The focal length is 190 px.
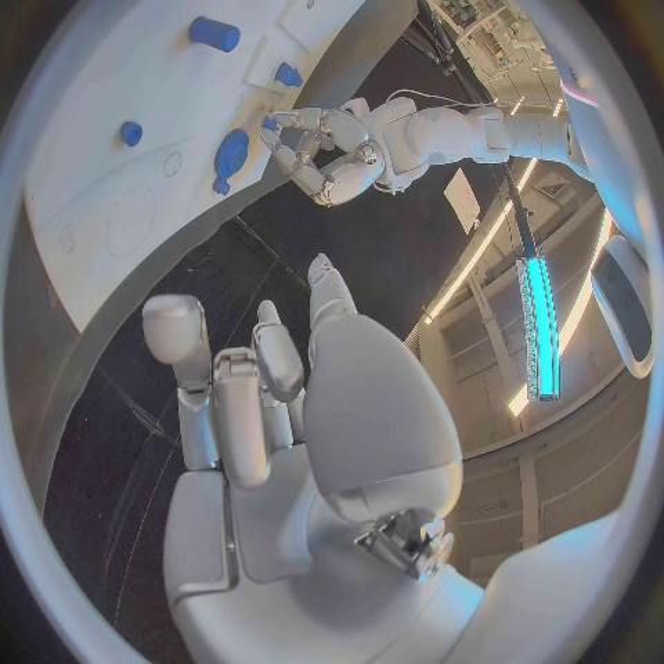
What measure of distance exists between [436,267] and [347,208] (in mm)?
634

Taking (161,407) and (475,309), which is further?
(475,309)

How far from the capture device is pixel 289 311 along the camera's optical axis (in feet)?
3.08

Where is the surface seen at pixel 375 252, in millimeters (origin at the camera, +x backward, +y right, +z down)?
(-1004, 285, -360)

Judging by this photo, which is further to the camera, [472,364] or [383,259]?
[472,364]

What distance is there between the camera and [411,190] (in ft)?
2.87

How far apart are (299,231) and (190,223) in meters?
0.79

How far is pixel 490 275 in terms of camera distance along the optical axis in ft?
8.60

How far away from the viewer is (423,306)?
1127mm

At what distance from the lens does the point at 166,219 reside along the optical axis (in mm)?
165

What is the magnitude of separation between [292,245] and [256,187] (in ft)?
1.98

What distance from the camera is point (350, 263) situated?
1.02 m

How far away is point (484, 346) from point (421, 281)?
2183 mm

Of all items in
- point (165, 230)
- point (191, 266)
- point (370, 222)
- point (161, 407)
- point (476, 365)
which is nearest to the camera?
point (165, 230)

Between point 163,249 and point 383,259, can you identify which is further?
point 383,259

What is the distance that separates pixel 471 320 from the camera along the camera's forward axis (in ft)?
8.17

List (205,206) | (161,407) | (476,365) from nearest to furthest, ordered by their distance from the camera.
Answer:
1. (205,206)
2. (161,407)
3. (476,365)

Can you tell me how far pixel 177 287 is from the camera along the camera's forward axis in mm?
591

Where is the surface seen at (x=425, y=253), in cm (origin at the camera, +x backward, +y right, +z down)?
(-100.9, 61.1, -38.0)

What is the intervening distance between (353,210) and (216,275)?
2.421 ft

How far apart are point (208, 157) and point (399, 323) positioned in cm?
118.6

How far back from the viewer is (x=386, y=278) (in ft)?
3.47

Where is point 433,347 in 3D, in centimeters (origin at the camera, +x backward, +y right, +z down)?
(-250.7, 161.4, 19.9)
